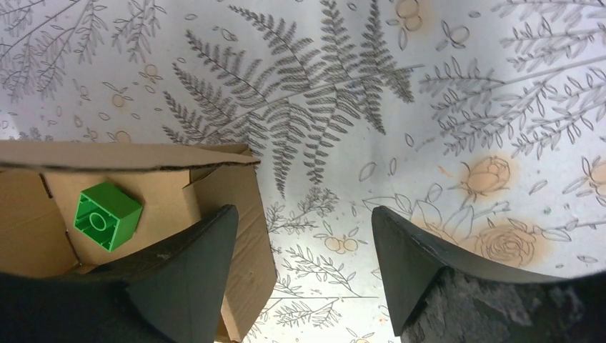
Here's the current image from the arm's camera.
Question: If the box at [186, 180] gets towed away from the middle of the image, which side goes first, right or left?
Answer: left

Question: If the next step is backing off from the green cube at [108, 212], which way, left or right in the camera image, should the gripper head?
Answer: right

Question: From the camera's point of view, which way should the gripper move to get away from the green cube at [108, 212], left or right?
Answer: right

